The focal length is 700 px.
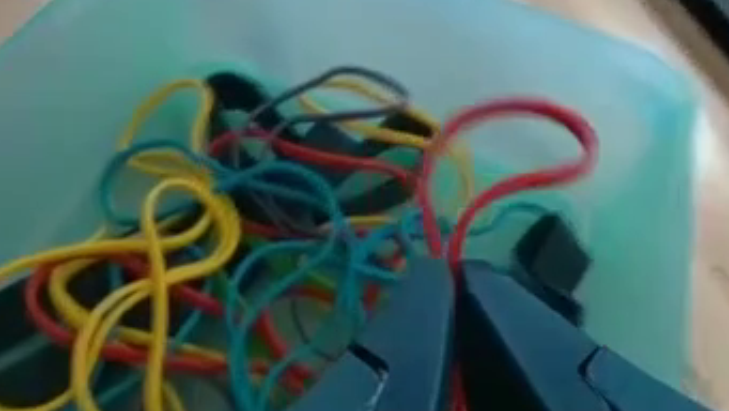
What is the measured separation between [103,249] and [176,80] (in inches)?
3.58

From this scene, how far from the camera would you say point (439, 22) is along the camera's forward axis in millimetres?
265

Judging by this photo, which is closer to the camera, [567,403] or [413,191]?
[567,403]

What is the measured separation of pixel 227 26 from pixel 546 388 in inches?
8.64

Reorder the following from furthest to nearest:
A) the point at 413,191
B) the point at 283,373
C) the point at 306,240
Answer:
the point at 413,191 → the point at 306,240 → the point at 283,373

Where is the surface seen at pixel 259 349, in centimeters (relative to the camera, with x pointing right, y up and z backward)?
(-2.8, -3.9, -19.5)

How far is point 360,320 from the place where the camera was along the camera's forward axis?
0.203 metres

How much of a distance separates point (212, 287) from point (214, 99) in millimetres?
73

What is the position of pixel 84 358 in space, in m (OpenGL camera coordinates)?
(-0.064, -0.035, -0.165)

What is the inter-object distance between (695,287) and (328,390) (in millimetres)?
228

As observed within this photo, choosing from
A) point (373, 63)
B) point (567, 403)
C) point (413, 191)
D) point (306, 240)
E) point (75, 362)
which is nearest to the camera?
point (567, 403)

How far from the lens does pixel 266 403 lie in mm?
184

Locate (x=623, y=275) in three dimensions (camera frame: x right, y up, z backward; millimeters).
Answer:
(92, -25, -245)

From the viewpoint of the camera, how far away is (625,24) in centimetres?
34.9

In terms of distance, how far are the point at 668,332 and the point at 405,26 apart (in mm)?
145

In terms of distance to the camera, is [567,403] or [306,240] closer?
[567,403]

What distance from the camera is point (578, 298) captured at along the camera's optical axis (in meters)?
0.232

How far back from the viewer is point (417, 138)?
0.800 feet

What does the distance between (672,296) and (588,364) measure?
19.5cm

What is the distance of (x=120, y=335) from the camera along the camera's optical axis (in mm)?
178

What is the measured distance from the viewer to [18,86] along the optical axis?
254mm

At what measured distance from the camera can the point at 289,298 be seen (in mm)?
206

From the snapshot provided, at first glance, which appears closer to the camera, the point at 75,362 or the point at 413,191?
the point at 75,362
